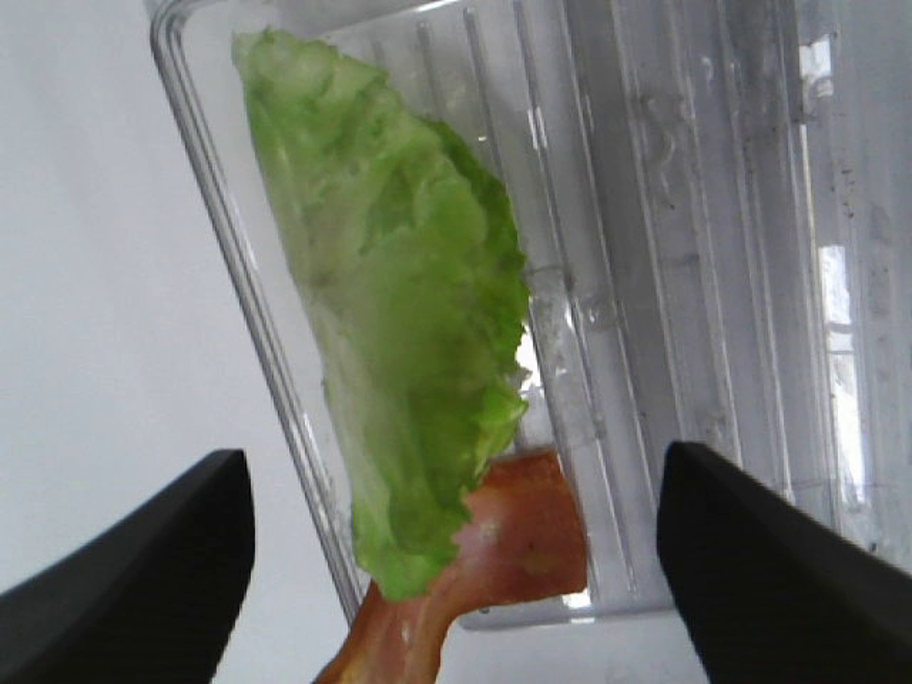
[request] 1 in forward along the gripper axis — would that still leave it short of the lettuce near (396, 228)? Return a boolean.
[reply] False
